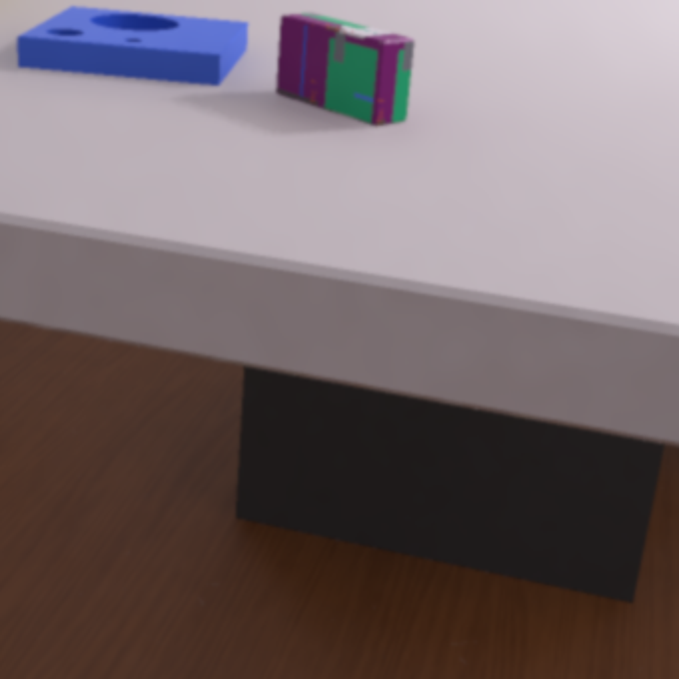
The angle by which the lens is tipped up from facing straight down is 66°.
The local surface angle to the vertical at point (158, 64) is 0°.
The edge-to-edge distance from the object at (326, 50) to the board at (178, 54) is 2.2 centimeters.
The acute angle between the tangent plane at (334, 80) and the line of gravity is 0°.
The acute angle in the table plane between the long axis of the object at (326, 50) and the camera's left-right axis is 46°.
